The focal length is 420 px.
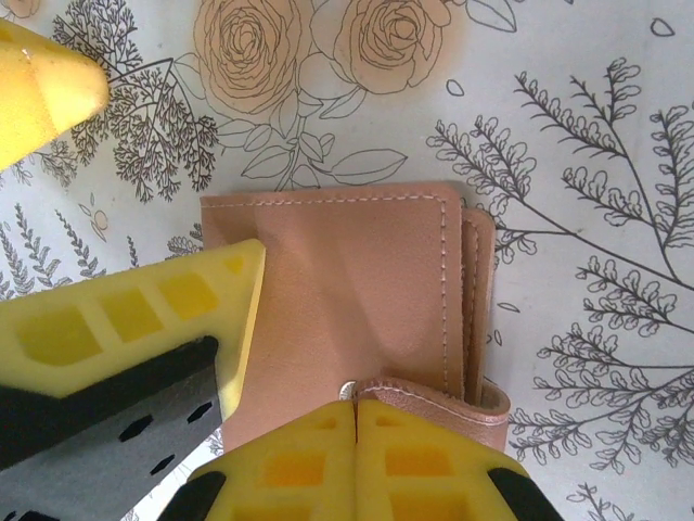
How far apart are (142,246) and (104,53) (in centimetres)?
6.5

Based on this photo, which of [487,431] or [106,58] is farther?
[106,58]

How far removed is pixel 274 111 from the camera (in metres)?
0.12

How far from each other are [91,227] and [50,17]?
7.4 cm

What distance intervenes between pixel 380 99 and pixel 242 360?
2.66 inches

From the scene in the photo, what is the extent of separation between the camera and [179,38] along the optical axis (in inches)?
4.90

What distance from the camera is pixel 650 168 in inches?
3.17

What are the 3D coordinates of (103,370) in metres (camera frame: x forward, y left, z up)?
(0.064, 0.038, -0.017)

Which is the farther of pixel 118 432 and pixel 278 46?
pixel 278 46

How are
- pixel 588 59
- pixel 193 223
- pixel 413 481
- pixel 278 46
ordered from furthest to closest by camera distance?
pixel 193 223 → pixel 278 46 → pixel 588 59 → pixel 413 481

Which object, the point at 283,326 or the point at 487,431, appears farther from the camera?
the point at 283,326

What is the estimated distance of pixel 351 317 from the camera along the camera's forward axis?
0.354ft

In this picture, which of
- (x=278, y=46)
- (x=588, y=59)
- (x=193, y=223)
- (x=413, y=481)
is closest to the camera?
(x=413, y=481)

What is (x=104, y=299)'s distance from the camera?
7.3cm

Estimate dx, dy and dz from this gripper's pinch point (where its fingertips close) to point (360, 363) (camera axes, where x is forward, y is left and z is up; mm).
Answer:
(17, -2, 9)

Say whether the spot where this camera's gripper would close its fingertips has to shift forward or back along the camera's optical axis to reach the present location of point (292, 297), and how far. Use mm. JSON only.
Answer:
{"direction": "forward", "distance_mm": 21}

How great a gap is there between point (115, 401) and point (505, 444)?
0.09 meters

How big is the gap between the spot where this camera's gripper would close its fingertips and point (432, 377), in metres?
0.02

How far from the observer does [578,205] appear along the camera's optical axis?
87mm

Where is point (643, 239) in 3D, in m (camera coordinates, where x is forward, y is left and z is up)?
(0.083, -0.058, 0.004)

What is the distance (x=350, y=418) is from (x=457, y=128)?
66 millimetres

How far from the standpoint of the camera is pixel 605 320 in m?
0.09

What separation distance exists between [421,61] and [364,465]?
0.08 metres

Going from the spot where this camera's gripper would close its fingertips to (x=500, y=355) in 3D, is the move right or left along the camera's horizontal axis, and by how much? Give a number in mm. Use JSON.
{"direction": "right", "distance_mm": 35}

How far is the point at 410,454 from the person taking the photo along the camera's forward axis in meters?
0.07

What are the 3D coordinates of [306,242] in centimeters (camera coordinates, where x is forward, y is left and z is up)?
(10.8, 1.1, 0.4)

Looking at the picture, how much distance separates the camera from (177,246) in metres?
0.14
